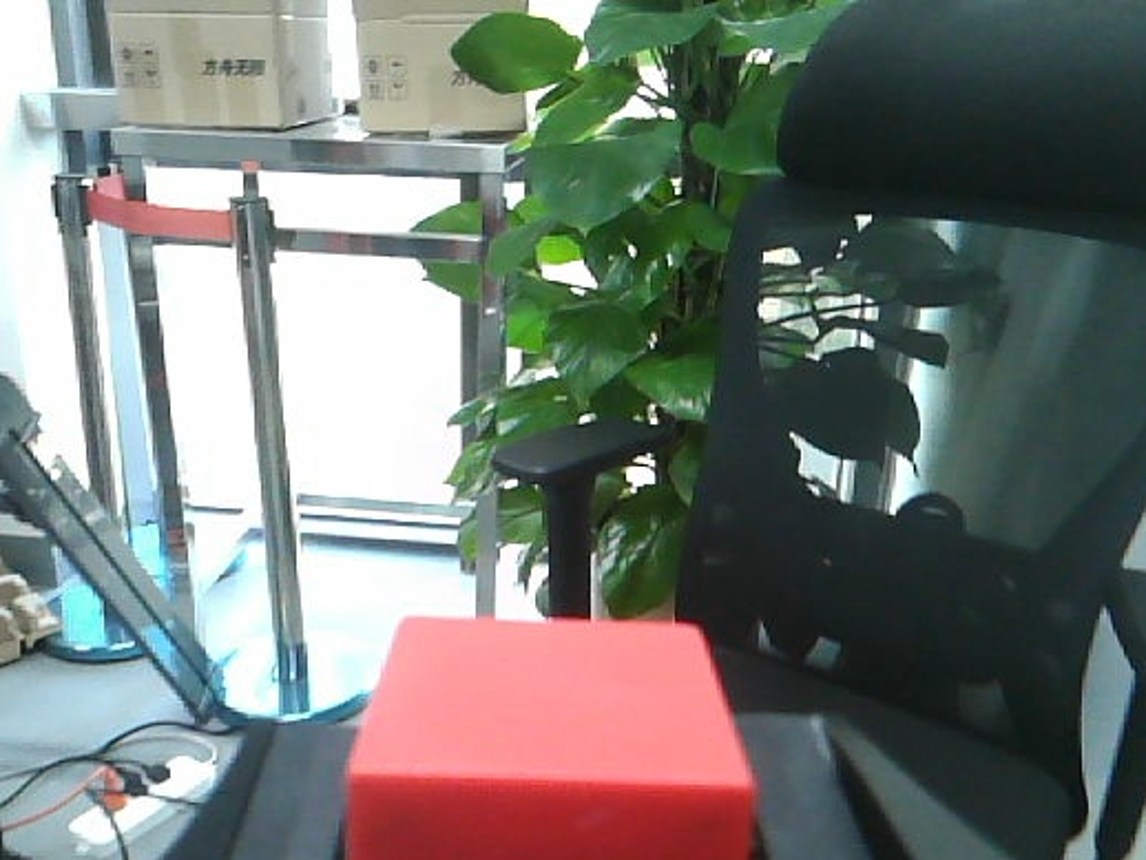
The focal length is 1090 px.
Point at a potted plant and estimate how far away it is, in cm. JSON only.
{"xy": [651, 138], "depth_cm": 136.6}
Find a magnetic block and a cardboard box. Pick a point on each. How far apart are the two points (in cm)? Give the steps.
Magnetic block: pixel (547, 841), depth ≈ 8.2 cm
Cardboard box: pixel (414, 89), depth ≈ 169.5 cm
Difference across the image ≈ 67.7 cm
Depth difference = 169.5 − 8.2 = 161.3 cm
Straight-line distance = √(difference across the image² + depth difference²) = √(67.7² + 161.3²) = 174.9 cm
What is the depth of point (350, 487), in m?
2.690
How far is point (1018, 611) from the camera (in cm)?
108.8
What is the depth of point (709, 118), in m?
1.544
